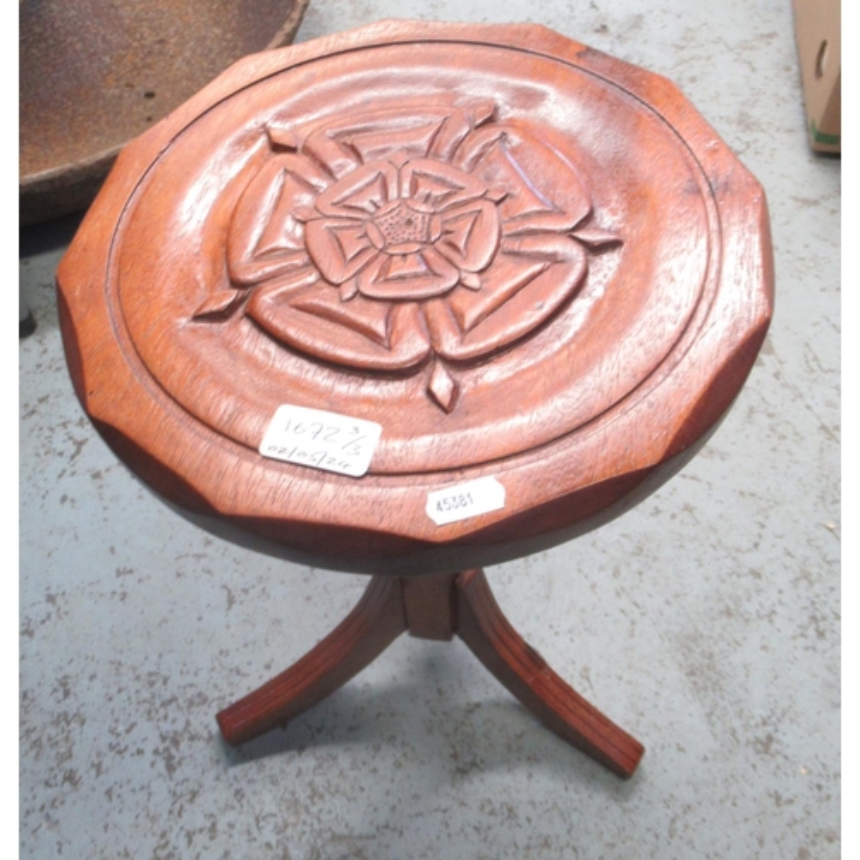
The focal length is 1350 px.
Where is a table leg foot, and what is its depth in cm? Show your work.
Location: (537, 678)
Endpoints: (456, 580), (632, 774)
Span in pixels = √((632 − 456)² + (774 − 580)²) = 262 px
True span ≈ 13.7 cm
Distance from the camera = focal length × true span ÷ span in pixels = 1350 × 13.7 ÷ 262 = 70.6 cm
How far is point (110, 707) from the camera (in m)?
0.775
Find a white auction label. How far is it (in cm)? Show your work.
Location: (320, 441)
Endpoints: (267, 432), (375, 448)
Span in pixels = √((375 − 267)² + (448 − 432)²) = 109 px
True span ≈ 4.1 cm
Distance from the camera = focal length × true span ÷ span in pixels = 1350 × 4.1 ÷ 109 = 50.8 cm
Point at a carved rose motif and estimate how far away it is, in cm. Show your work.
Location: (408, 239)
Endpoints: (229, 260), (614, 236)
Span in pixels = √((614 − 229)² + (260 − 236)²) = 386 px
True span ≈ 16.3 cm
Distance from the camera = focal length × true span ÷ span in pixels = 1350 × 16.3 ÷ 386 = 57.0 cm
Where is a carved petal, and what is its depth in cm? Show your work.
Location: (346, 329)
Endpoints: (250, 308), (429, 346)
Span in pixels = √((429 − 250)² + (346 − 308)²) = 183 px
True span ≈ 7.4 cm
Distance from the camera = focal length × true span ÷ span in pixels = 1350 × 7.4 ÷ 183 = 54.6 cm
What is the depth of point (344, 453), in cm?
50.4
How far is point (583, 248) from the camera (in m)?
0.556
